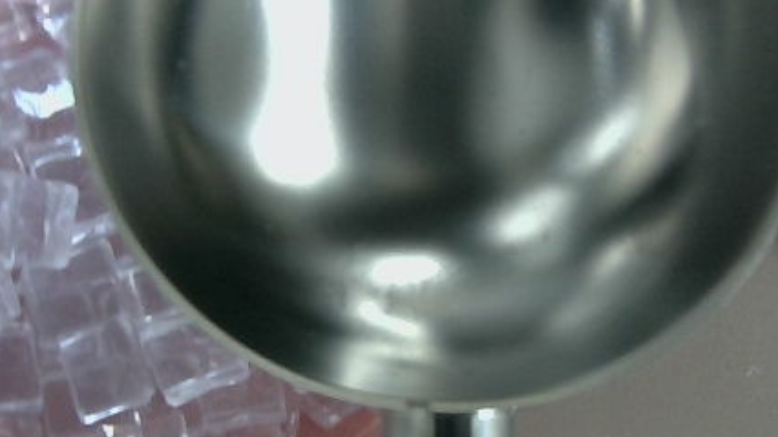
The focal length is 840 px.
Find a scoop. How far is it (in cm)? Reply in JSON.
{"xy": [444, 99], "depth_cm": 13.8}
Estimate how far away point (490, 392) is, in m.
0.11
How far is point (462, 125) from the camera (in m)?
0.14
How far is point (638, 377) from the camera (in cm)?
31.1
